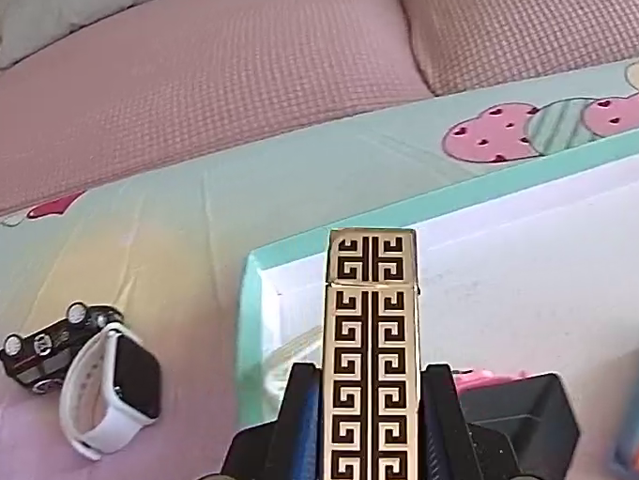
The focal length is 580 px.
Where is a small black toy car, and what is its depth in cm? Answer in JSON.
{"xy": [53, 347], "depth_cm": 26.0}
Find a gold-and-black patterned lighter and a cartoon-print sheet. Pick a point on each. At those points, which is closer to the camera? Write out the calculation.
Gold-and-black patterned lighter: pixel (372, 403), depth ~ 10.6 cm
Cartoon-print sheet: pixel (185, 224), depth ~ 34.0 cm
Comparison: 10.6 < 34.0
Answer: gold-and-black patterned lighter
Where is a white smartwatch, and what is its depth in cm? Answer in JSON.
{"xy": [114, 403], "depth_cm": 22.7}
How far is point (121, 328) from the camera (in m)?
0.262
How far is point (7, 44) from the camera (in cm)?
73.8
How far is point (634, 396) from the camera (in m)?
0.176
